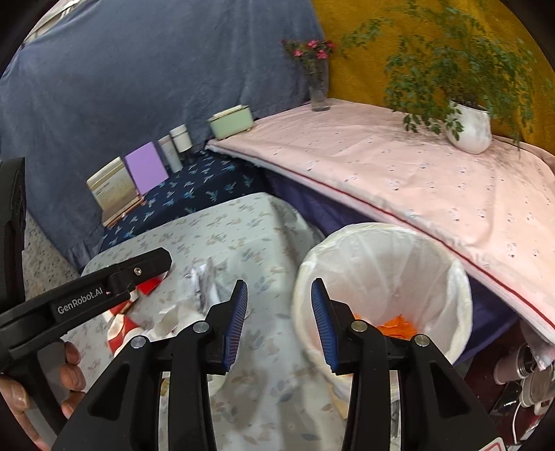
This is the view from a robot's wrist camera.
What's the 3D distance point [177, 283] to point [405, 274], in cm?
Somewhere around 41.4 centimetres.

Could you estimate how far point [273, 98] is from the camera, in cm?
102.7 centimetres, roughly.

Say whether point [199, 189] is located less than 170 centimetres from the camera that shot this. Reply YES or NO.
YES

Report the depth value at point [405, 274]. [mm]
The depth is 338 millimetres.

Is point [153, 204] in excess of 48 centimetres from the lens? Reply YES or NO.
YES

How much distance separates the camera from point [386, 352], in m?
0.061 metres.

